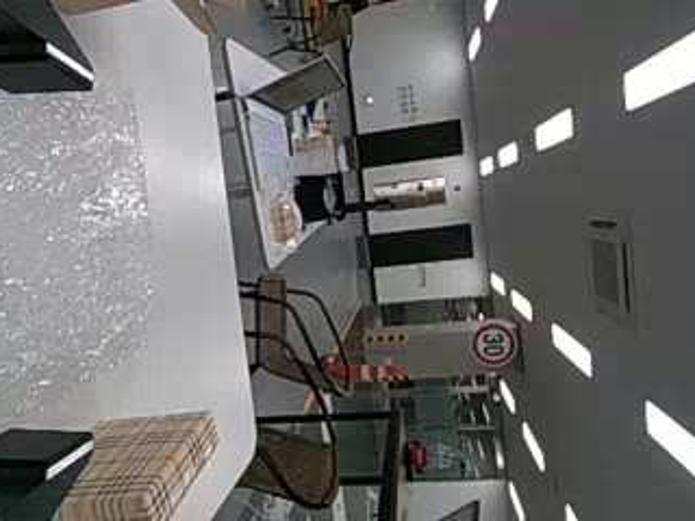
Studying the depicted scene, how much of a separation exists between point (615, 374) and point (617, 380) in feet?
0.227

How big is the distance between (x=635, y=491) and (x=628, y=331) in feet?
4.700

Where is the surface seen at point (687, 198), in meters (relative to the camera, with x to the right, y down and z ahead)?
(2.014, -0.369, 2.904)

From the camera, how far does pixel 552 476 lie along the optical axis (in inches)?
262.99

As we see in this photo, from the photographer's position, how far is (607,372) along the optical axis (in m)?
4.392

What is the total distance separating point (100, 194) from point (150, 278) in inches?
3.62

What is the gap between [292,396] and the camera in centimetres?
404.1

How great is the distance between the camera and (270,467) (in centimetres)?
126.5

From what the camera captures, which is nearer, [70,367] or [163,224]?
[70,367]

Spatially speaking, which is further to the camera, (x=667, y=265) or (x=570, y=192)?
(x=570, y=192)

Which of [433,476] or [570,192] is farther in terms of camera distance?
[433,476]

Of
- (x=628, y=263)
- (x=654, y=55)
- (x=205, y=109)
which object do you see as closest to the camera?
(x=205, y=109)

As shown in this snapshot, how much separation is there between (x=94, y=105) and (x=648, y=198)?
3.755m

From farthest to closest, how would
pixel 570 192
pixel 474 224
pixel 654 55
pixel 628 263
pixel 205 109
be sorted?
pixel 474 224 > pixel 570 192 > pixel 628 263 > pixel 654 55 > pixel 205 109

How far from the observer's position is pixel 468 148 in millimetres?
9117

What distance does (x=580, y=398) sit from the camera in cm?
517.0

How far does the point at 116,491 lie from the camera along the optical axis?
0.927 ft

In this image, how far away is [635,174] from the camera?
11.459 feet

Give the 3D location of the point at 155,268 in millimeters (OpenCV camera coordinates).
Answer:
(-207, 8, 495)

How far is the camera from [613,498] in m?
4.614

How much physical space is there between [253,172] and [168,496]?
990mm

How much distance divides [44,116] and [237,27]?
3562 millimetres

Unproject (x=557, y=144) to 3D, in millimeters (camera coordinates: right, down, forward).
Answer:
(2175, -1215, 5030)
